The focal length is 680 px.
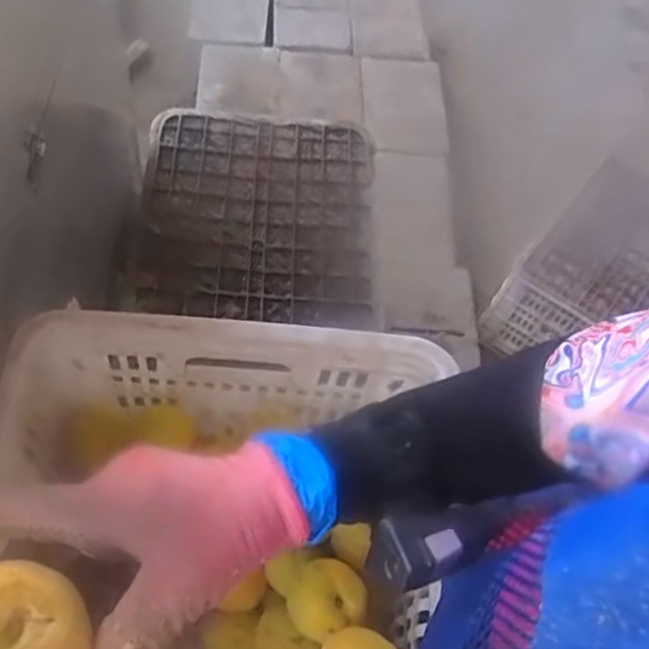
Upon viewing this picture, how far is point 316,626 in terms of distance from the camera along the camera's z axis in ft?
1.767

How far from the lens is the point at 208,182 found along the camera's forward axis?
102.3 cm

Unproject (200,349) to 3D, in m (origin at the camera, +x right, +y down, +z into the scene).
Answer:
(-0.105, 0.021, 0.560)

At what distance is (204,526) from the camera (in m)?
0.290

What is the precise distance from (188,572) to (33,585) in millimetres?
64

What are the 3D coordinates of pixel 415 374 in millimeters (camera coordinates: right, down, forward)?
(77, 44, 594)

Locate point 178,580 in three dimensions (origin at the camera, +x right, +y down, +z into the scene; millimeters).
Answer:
(-63, 110, 278)

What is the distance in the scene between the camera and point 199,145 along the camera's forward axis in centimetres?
104.5

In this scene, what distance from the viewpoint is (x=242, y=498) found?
0.994 ft

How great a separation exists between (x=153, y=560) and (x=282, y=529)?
0.062 meters

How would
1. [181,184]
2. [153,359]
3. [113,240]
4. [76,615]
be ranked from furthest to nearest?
[181,184] → [113,240] → [153,359] → [76,615]

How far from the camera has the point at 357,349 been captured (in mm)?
561

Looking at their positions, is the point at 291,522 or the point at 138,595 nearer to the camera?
the point at 138,595

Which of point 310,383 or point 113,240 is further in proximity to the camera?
point 113,240

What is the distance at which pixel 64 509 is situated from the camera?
0.272 m

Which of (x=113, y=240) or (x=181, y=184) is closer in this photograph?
(x=113, y=240)

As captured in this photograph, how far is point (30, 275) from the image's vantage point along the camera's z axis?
2.671 ft

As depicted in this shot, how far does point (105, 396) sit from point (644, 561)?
0.502 m

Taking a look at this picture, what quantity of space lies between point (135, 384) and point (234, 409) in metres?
0.098

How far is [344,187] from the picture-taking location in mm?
1074

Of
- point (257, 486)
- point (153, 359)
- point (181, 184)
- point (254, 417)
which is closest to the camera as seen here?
point (257, 486)

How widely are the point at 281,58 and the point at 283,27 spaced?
295 millimetres

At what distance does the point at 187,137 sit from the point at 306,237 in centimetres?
25.0
